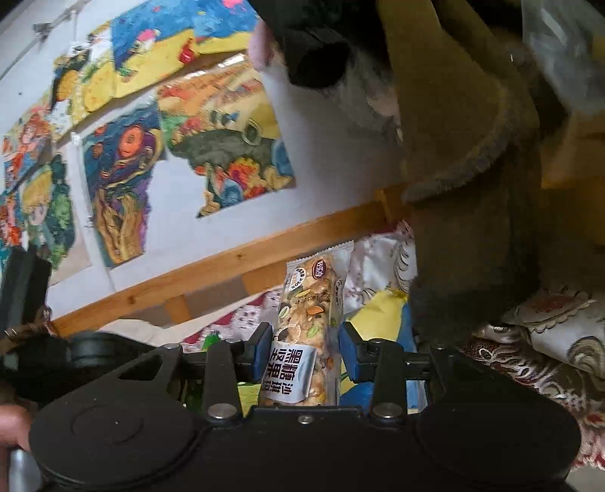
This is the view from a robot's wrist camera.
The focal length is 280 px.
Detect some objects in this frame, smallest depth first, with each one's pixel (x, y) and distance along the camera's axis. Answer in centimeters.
- brown coat: [470, 123]; 15.7 cm
- colorful painting: [121, 155]; 56.1 cm
- wooden bed frame: [260, 263]; 57.1 cm
- colorful painting: [222, 121]; 57.4 cm

